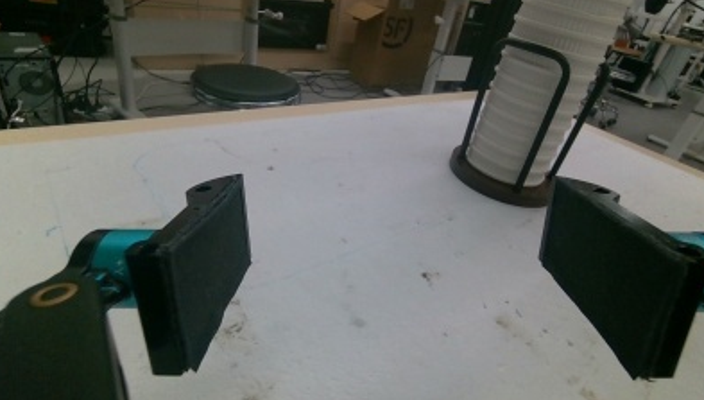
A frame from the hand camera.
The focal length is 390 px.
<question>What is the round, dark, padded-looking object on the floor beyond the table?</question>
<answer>It looks like the seat of a round stool.</answer>
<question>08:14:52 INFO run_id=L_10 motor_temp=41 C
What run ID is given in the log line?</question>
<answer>The run ID is L_10.</answer>
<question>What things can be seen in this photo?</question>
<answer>There is a white tabletop, two gripper jaws, a stack of white cups in a dark holder, a round stool, a cardboard box, and some cables and equipment.</answer>
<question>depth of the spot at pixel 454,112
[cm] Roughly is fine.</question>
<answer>The image puts the spot at pixel 454,112 at a depth of 54 cm.</answer>
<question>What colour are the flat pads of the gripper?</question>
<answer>Black or very dark</answer>
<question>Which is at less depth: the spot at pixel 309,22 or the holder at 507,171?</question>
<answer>The spot at pixel 309,22 and the holder at 507,171 differ in depth, and the closer of them is the holder at 507,171.</answer>
